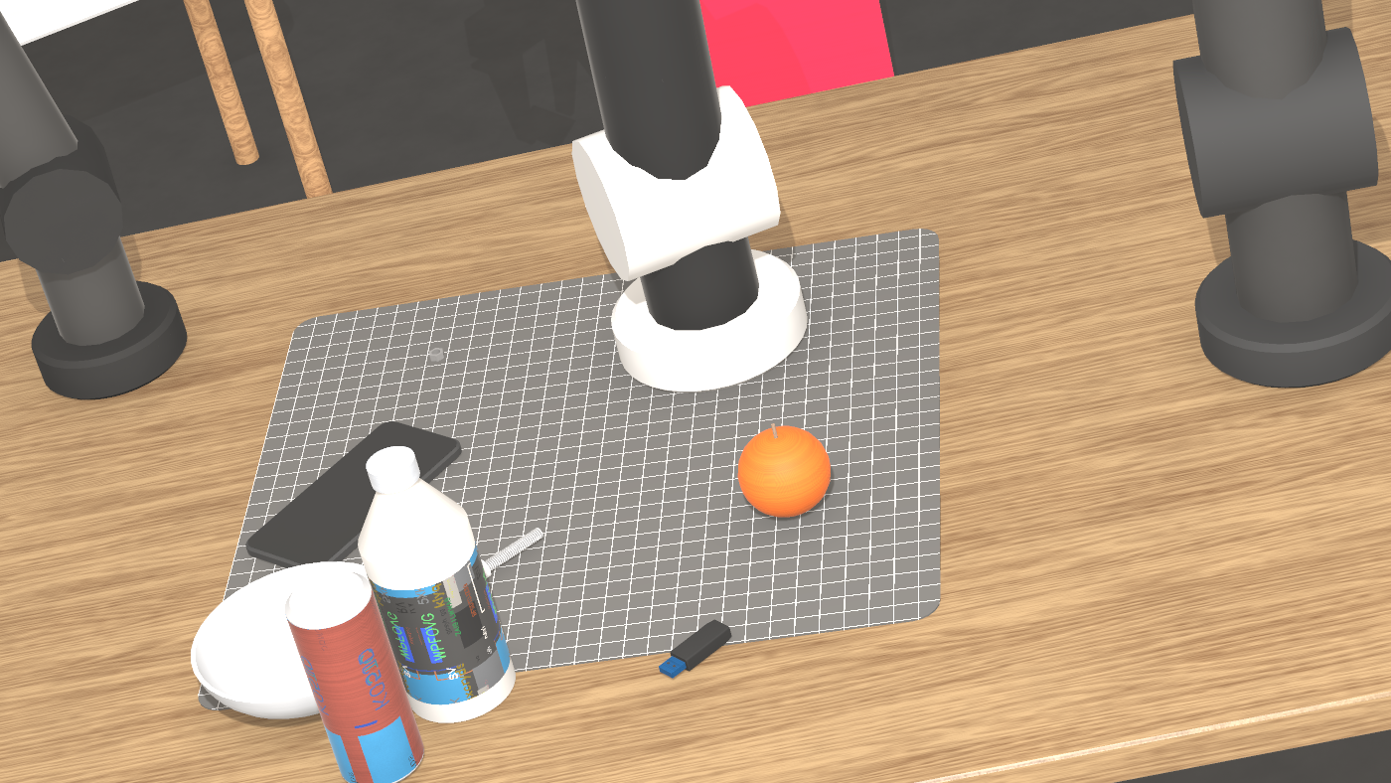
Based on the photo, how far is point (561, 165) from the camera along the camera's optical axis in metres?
2.71

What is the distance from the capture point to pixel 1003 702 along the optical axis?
2084 mm

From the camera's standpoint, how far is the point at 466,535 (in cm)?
212.3

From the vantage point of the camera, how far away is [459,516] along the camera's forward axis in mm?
2125

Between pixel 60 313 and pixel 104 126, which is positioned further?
pixel 104 126

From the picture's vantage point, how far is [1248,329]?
2.28 m

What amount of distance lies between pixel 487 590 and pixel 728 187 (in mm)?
356

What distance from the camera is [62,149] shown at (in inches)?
97.95

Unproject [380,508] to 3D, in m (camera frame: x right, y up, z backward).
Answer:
(-0.189, -0.070, -2.108)

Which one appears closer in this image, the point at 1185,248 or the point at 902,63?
the point at 1185,248

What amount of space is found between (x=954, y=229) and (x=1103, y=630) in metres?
0.48

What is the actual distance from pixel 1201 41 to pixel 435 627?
0.60m

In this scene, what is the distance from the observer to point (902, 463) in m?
2.30

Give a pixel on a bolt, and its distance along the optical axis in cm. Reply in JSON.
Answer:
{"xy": [511, 550], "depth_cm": 229.4}

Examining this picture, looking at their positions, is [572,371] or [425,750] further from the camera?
[572,371]

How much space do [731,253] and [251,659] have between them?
42.9cm

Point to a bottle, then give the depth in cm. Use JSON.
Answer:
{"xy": [432, 594], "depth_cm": 211.8}

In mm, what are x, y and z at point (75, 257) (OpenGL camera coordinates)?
(-441, 95, -2508)

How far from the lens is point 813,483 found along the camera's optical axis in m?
2.25
